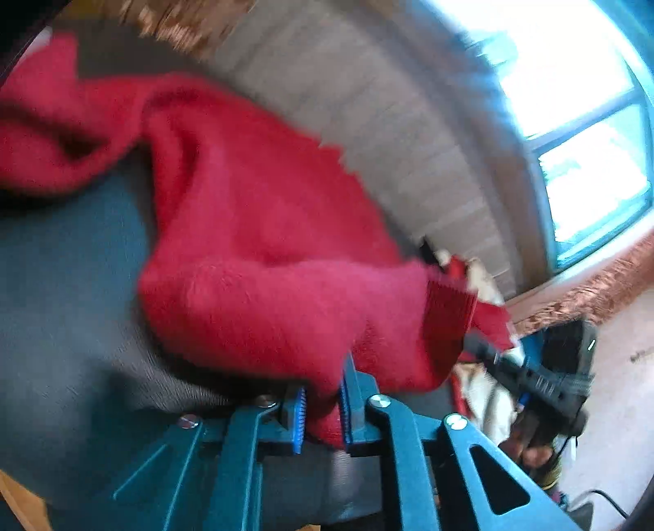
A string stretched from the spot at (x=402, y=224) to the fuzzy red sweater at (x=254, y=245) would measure sixty-five centimetres.
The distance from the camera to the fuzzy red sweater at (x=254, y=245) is twenty centimetres.
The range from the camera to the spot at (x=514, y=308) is eighty-four centimetres.
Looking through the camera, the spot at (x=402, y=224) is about seventy-five centimetres away.
